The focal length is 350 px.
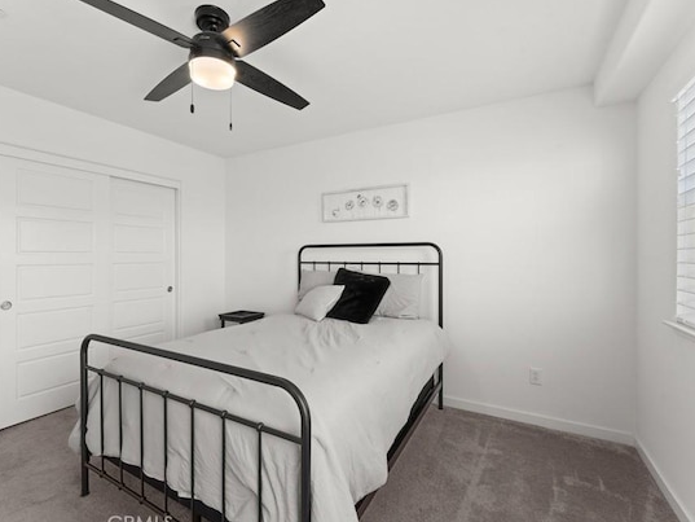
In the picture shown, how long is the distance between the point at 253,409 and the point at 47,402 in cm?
260

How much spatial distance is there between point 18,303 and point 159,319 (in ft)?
4.12

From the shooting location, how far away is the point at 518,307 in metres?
2.80

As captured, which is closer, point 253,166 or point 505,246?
point 505,246

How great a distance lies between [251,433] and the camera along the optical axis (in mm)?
1241

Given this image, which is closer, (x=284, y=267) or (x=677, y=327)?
(x=677, y=327)

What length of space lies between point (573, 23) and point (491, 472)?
2534 millimetres

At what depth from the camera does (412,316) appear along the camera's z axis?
2.86 m

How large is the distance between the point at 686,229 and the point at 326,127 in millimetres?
2622

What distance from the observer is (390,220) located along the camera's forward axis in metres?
3.25

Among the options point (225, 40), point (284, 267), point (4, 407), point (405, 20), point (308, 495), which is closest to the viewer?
point (308, 495)

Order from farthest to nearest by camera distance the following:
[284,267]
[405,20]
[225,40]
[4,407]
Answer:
[284,267], [4,407], [405,20], [225,40]

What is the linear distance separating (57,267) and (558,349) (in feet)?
13.2

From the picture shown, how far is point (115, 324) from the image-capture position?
3221 millimetres

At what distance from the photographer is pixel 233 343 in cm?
210

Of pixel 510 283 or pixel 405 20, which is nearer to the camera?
pixel 405 20

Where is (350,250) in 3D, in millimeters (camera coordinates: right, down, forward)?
(13, -103, 3456)

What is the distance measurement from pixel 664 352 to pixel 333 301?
6.75 feet

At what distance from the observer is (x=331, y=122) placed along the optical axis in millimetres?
3173

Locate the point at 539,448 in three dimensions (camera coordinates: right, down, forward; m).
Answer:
(1.25, 1.24, 2.40)

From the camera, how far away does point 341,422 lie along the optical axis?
1.29 metres

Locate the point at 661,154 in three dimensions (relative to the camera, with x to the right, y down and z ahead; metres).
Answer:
(1.76, -0.60, 2.09)

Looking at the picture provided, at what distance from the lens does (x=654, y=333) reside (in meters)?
2.20
